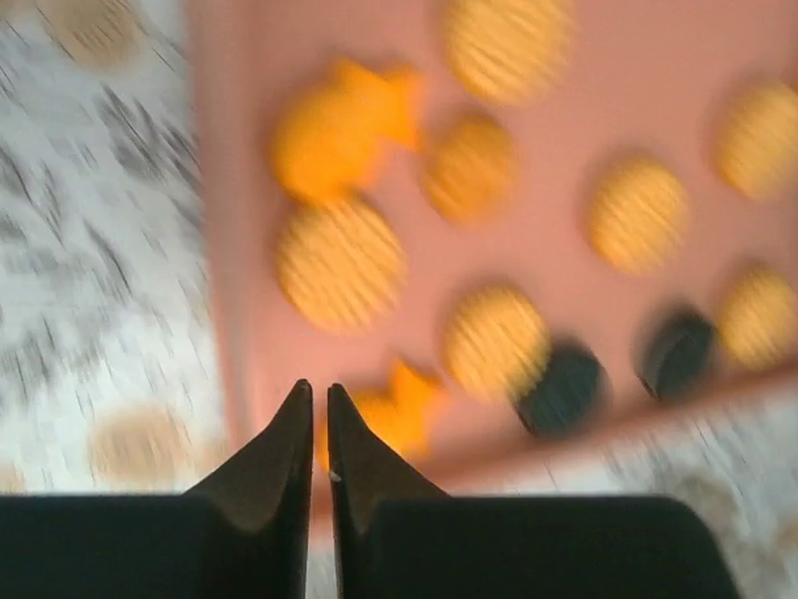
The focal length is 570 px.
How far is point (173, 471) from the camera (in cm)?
24.4
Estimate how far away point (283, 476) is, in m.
0.09
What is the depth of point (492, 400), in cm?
26.7
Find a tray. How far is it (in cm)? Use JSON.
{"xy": [665, 59], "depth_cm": 24.0}
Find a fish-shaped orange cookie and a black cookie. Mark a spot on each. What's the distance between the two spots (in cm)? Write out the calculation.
Fish-shaped orange cookie: at (357, 110), depth: about 20.3 cm
Black cookie: at (557, 405), depth: about 27.9 cm
Gap in the image plane: about 15.7 cm
Depth gap = 27.9 - 20.3 = 7.6 cm
Straight-line distance = sqrt(gap in the image plane^2 + depth gap^2) = sqrt(15.7^2 + 7.6^2) = 17.4 cm
